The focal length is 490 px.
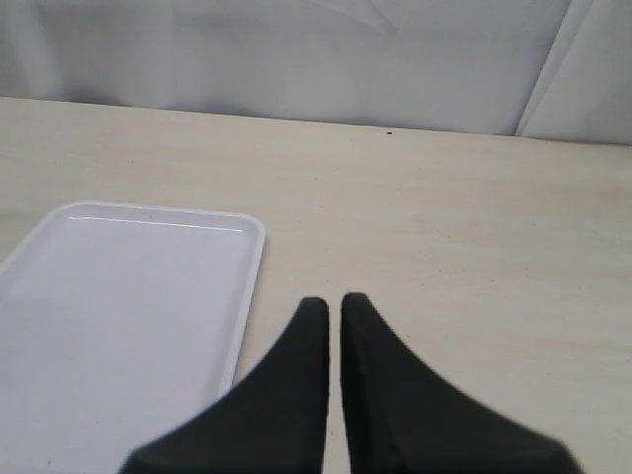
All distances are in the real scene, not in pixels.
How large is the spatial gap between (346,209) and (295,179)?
3.11 inches

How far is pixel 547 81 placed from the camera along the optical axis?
0.611 metres

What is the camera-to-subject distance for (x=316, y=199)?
51.3cm

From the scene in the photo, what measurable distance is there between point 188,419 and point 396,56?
1.594ft

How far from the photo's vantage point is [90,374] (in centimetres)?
32.7

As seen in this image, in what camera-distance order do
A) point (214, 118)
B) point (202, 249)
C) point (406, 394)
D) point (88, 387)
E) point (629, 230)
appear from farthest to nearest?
1. point (214, 118)
2. point (629, 230)
3. point (202, 249)
4. point (88, 387)
5. point (406, 394)

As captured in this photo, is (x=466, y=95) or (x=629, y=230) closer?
(x=629, y=230)

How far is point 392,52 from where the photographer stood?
2.007 feet

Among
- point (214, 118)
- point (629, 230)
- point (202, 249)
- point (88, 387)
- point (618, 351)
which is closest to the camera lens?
point (88, 387)

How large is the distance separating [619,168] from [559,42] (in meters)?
0.176

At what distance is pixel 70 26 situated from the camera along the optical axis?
2.088 ft

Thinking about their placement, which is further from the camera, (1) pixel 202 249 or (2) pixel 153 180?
(2) pixel 153 180

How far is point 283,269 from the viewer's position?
42.0 cm

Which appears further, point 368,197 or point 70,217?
point 368,197

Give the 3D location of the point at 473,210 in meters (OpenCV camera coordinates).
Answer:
(0.167, -0.007, 0.514)

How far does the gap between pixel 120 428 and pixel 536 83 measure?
1.927 feet

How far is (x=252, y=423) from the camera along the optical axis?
0.063 metres

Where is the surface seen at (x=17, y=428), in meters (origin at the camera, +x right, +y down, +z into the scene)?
(-0.179, 0.127, 0.295)

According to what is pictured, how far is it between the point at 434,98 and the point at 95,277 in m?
0.463

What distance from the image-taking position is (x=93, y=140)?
59.2cm

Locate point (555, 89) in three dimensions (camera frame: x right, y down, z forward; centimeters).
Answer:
(30.1, -16.0, 61.5)

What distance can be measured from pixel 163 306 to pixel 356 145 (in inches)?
13.46

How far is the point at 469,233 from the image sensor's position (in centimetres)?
48.0
